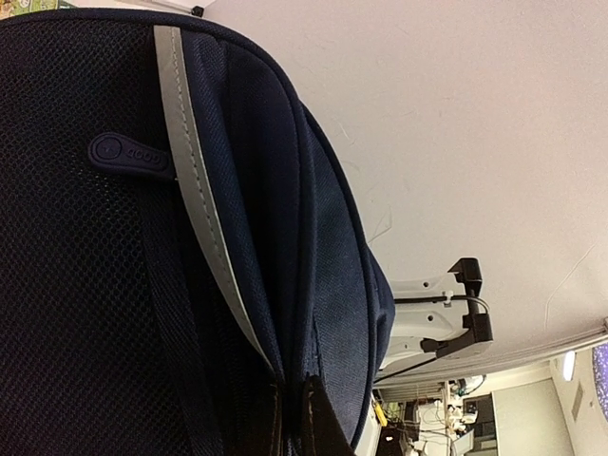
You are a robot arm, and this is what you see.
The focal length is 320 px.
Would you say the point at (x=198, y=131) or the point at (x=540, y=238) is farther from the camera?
The point at (x=540, y=238)
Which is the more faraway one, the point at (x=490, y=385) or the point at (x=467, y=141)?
The point at (x=490, y=385)
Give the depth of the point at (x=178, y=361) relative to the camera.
95 millimetres
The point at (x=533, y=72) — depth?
453 millimetres
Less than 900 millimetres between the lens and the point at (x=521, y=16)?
Yes
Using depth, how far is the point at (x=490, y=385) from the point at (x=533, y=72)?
5351 millimetres
